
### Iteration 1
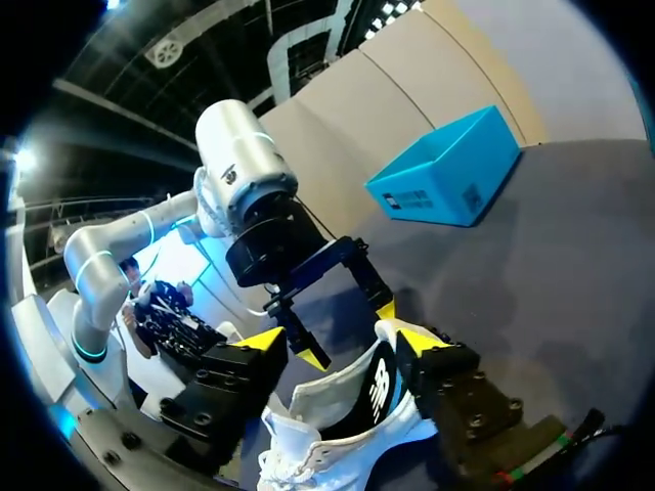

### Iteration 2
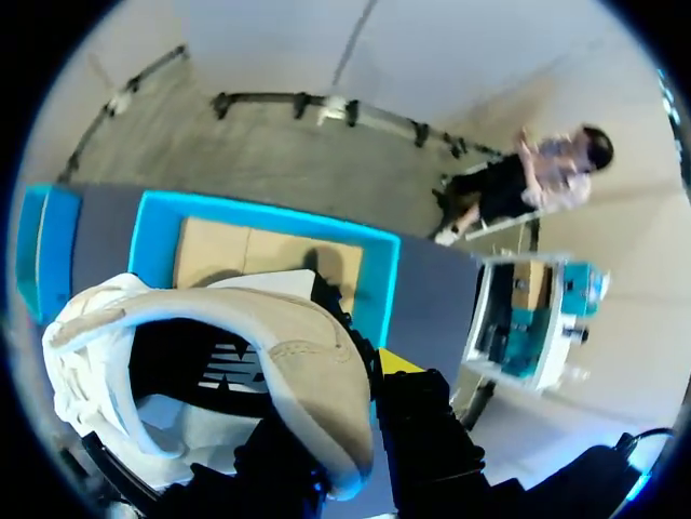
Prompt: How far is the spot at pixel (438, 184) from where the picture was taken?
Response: 143.8cm

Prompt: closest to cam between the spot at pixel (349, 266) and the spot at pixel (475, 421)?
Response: the spot at pixel (349, 266)

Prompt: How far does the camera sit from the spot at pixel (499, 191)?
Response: 93.1cm

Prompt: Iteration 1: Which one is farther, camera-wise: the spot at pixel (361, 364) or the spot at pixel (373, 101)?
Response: the spot at pixel (373, 101)

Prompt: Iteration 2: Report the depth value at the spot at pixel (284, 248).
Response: 38.3cm

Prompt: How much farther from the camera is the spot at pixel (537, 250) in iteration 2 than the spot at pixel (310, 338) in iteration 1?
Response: 152.4cm

